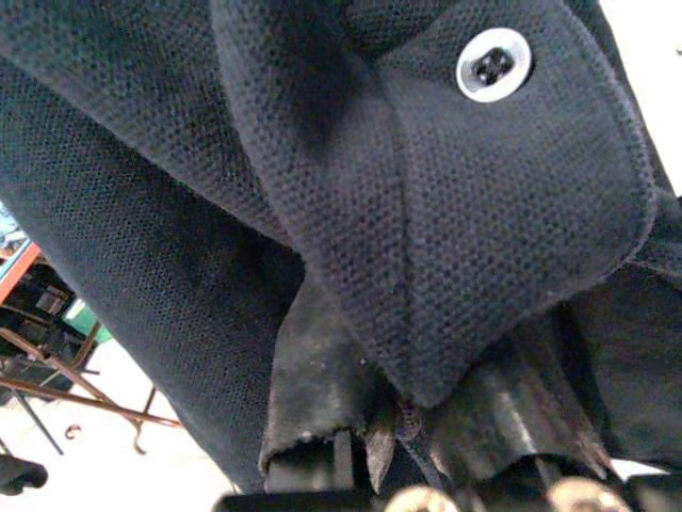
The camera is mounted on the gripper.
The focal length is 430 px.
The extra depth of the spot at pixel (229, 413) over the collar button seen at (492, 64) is 30 mm.
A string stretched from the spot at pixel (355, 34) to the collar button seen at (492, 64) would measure 20 mm.
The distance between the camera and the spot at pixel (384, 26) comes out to 65 mm.
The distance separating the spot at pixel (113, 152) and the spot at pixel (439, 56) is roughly 59 mm.
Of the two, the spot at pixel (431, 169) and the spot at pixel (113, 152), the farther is the spot at pixel (113, 152).
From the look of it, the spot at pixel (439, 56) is 63 mm from the camera.
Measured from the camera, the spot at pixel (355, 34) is 64 mm away.
